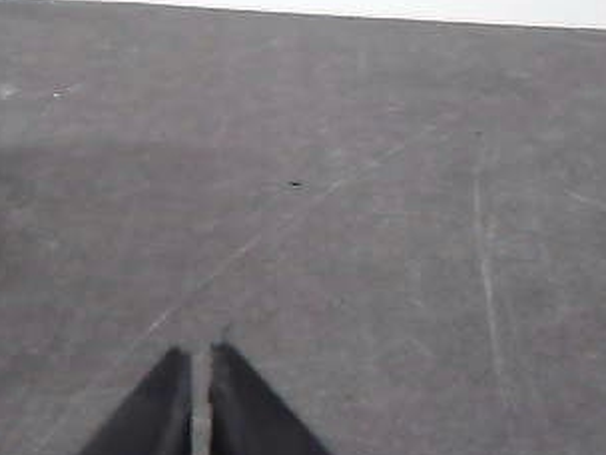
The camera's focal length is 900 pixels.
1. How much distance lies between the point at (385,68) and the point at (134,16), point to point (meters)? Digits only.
0.199
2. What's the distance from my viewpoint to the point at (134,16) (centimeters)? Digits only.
67.9
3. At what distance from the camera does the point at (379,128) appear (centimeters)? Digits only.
54.8
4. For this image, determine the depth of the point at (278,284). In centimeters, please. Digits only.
39.5
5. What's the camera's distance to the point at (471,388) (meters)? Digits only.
0.352
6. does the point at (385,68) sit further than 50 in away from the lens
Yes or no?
no
